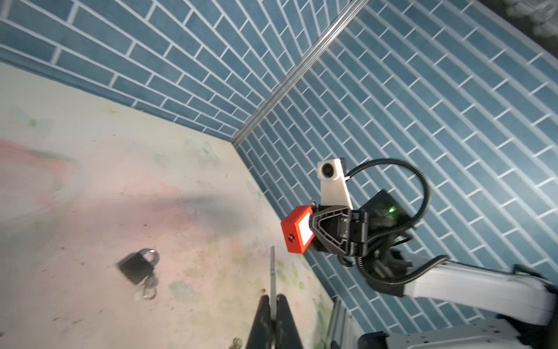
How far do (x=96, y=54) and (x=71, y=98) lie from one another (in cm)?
10.2

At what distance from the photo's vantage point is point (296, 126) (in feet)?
2.597

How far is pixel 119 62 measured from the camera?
0.422 meters

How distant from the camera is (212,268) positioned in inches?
14.87

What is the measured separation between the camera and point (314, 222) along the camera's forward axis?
0.247 meters

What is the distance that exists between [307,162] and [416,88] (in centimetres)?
41.3

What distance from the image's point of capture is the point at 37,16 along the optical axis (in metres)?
0.315

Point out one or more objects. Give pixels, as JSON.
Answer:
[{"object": "thin metal key", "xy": [272, 271]}]

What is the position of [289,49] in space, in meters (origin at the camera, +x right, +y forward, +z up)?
(0.062, 0.675, 0.455)

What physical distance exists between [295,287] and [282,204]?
1.083 feet

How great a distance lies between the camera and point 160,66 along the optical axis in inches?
18.71

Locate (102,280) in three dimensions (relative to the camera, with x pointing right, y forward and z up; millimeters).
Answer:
(-208, 240, -102)

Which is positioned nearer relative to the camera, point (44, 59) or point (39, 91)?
point (39, 91)

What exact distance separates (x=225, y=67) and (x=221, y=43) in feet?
0.214

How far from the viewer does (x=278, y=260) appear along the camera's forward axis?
22.69 inches

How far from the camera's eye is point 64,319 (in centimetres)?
19.8

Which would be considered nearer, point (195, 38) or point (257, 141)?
point (195, 38)
